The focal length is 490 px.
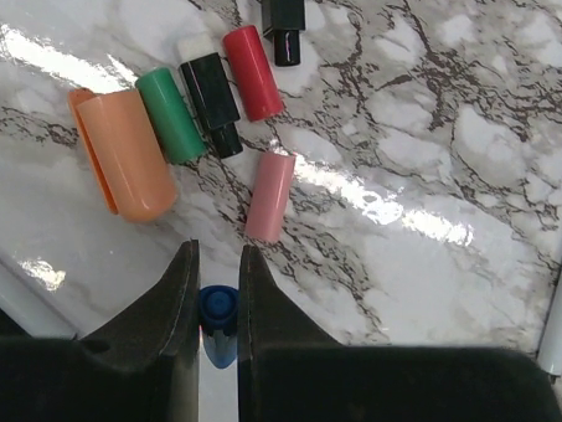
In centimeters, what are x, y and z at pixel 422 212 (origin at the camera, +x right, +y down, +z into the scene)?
(5.5, 0.1, 19.5)

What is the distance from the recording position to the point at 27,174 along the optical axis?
0.499 feet

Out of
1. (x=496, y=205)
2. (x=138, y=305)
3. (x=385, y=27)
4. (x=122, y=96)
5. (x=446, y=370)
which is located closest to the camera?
(x=446, y=370)

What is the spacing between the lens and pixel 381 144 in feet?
0.610

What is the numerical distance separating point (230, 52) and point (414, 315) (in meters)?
0.126

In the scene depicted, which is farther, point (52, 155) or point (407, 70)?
point (407, 70)

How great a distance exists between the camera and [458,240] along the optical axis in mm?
202

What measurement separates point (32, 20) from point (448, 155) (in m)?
0.157

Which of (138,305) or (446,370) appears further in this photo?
(138,305)

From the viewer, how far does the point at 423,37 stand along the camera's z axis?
18.4cm

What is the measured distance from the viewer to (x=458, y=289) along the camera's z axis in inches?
8.10

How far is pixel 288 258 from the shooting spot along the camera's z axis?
18.2cm

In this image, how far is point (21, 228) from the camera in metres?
0.154

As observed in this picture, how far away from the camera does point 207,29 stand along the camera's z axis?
0.161m

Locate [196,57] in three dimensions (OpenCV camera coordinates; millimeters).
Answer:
(-28, -50, 156)

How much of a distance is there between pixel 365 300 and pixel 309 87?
0.279 ft

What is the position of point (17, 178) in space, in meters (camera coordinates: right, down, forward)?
(-0.085, -0.011, 0.151)

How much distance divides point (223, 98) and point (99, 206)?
55 mm

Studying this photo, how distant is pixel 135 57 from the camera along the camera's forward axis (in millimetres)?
156

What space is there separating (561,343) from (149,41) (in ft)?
0.671

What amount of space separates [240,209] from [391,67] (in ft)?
0.253

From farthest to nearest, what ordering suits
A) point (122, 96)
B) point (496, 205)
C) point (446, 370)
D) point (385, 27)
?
point (496, 205) → point (385, 27) → point (122, 96) → point (446, 370)

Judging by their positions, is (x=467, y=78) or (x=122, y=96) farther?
(x=467, y=78)
